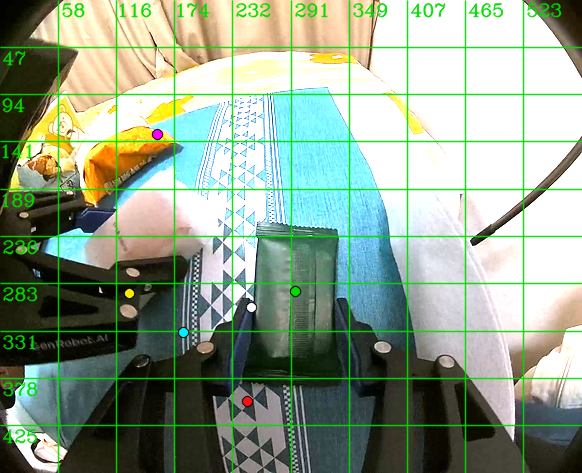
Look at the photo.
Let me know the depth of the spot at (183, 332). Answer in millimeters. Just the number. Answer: 118
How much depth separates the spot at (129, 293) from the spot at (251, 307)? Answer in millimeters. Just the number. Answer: 38
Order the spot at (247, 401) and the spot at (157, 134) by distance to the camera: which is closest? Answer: spot at (247, 401)
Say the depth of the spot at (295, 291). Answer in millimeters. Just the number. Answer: 119
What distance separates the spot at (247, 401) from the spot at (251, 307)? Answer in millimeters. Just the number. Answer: 54
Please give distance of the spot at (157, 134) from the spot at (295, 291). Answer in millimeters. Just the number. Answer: 204
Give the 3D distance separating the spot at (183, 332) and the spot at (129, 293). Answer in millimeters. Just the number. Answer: 55
